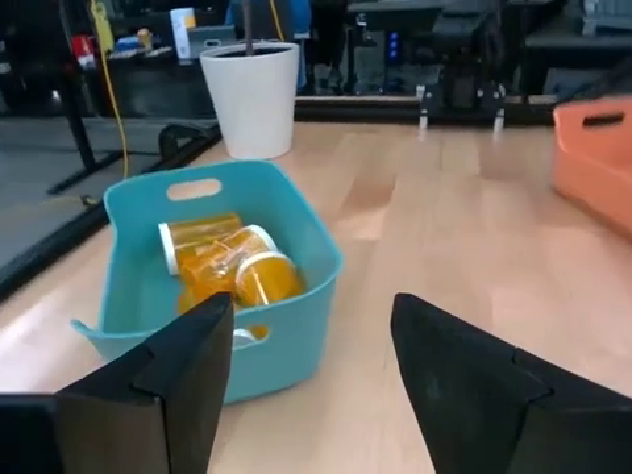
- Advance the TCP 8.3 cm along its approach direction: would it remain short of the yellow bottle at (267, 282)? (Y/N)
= Y
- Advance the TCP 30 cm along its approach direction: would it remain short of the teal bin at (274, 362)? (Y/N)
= N
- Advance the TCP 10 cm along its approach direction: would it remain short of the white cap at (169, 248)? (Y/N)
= Y
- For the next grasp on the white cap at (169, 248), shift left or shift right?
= left
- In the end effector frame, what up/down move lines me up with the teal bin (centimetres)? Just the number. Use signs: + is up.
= -9.1
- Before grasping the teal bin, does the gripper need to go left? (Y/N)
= Y
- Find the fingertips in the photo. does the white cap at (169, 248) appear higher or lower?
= higher
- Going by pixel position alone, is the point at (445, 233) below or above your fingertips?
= above
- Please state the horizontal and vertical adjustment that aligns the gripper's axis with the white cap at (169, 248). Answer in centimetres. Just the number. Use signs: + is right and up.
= -10.0, -7.1
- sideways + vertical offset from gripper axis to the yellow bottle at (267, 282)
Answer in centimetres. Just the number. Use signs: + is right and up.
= -1.7, -7.5
